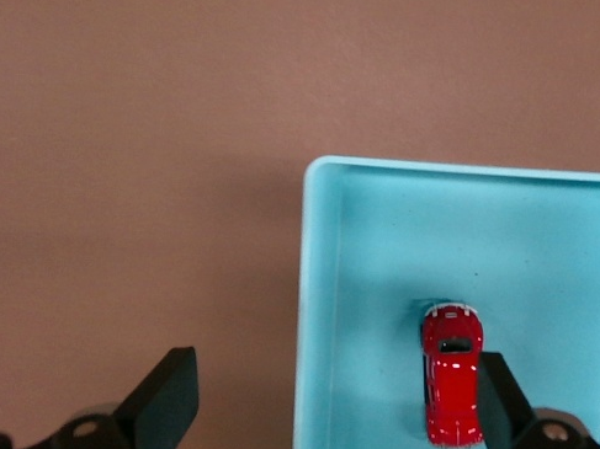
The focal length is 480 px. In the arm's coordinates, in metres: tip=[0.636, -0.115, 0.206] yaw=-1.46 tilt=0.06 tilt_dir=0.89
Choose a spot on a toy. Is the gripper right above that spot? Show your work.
Toy: pixel (454, 389)
Where the gripper would land: (367, 246)
Error right in the image ≈ 0.063 m
Error up in the image ≈ -0.096 m
Image right, in the arm's axes = (cos(yaw), sin(yaw)) = (cos(-1.46), sin(-1.46)) = (0.111, -0.994)
Image up, in the arm's axes = (-sin(yaw), cos(yaw)) = (0.994, 0.111)
Move = error right * image right + error up * image up = 0.063 * (0.111, -0.994) + (-0.096) * (0.994, 0.111) = (-0.088, -0.073) m
New position = tip + move = (0.636, -0.115) + (-0.088, -0.073) = (0.548, -0.188) m
Length of the move = sqrt((-0.088)^2 + (-0.073)^2) = 0.114 m
Lined up (within 0.02 m)? 0.114 >= 0.02, so no
